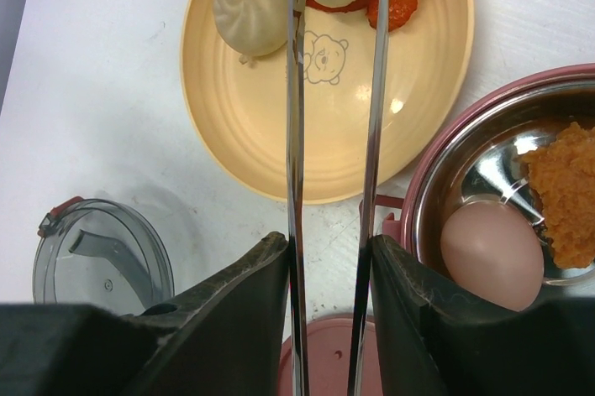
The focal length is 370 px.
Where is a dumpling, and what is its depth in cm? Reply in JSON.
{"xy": [250, 14], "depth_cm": 22.6}
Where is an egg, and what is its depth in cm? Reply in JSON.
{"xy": [491, 247], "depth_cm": 17.5}
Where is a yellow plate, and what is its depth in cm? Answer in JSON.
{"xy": [235, 91], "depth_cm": 27.2}
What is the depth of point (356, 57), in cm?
23.6
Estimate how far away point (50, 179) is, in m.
0.378
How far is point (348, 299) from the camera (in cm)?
25.3
